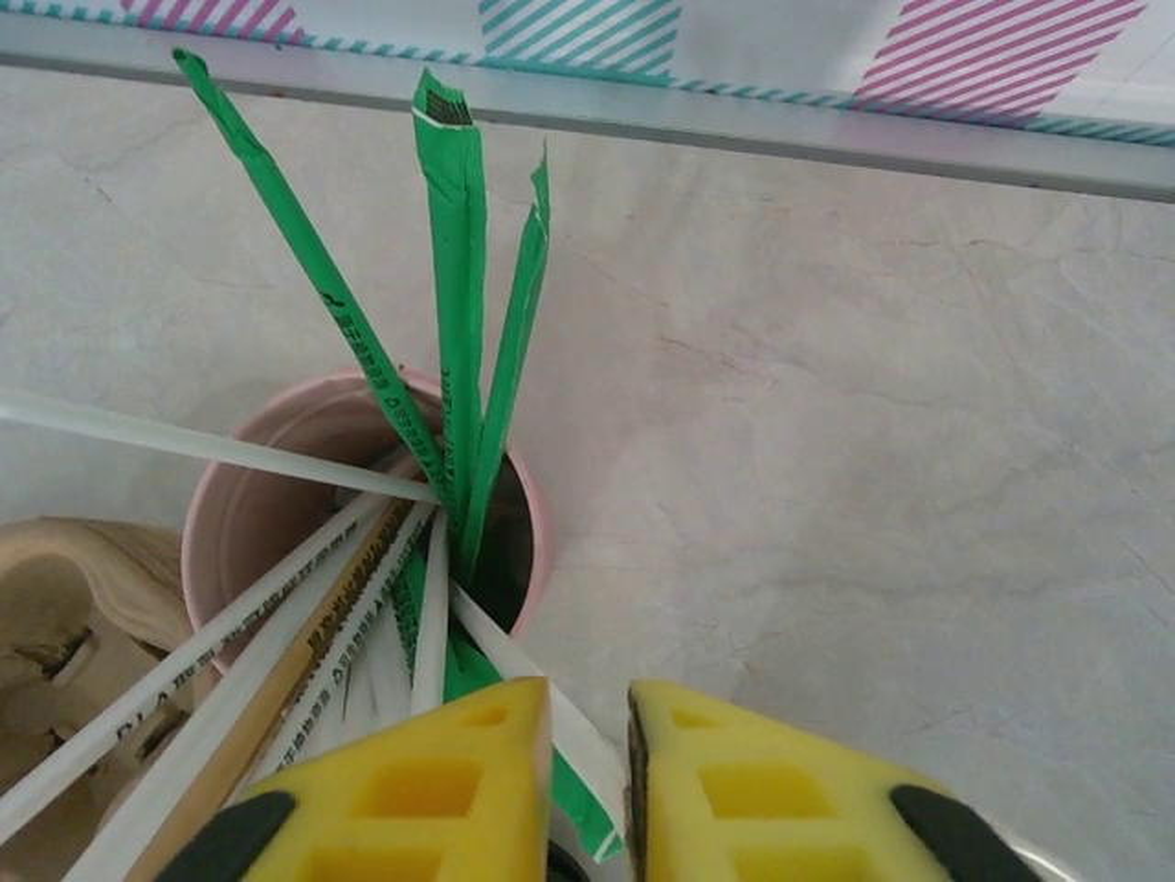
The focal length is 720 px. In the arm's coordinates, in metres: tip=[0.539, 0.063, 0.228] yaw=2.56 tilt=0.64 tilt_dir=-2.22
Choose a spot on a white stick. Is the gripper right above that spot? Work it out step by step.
White stick: pixel (39, 789)
Going straight down, the gripper lands at: (563, 622)
Error right in the image ≈ -0.105 m
Error up in the image ≈ -0.022 m
Image right, in the arm's axes = (cos(yaw), sin(yaw)) = (cos(2.56), sin(2.56)) = (-0.836, 0.549)
Image up, in the arm's axes = (-sin(yaw), cos(yaw)) = (-0.549, -0.836)
Move = error right × image right + error up × image up = -0.105 × (-0.836, 0.549) + (-0.022) × (-0.549, -0.836) = (0.100, -0.039) m
Goal = tip + move = (0.539, 0.063) + (0.100, -0.039) = (0.639, 0.024) m
Distance to move = √(0.100² + (-0.039)²) = 0.107 m
Lined up (within 0.02 m)? 0.107 ≥ 0.02, so no
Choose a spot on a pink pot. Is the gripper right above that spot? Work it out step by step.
Pink pot: pixel (250, 515)
Going straight down, the gripper lands at: (563, 622)
Error right in the image ≈ -0.094 m
Error up in the image ≈ 0.037 m
Image right, in the arm's axes = (cos(yaw), sin(yaw)) = (cos(2.56), sin(2.56)) = (-0.836, 0.549)
Image up, in the arm's axes = (-sin(yaw), cos(yaw)) = (-0.549, -0.836)
Move = error right × image right + error up × image up = -0.094 × (-0.836, 0.549) + 0.037 × (-0.549, -0.836) = (0.058, -0.083) m
Goal = tip + move = (0.539, 0.063) + (0.058, -0.083) = (0.597, -0.020) m
Distance to move = √(0.058² + (-0.083)²) = 0.101 m
Lined up (within 0.02 m)? 0.101 ≥ 0.02, so no
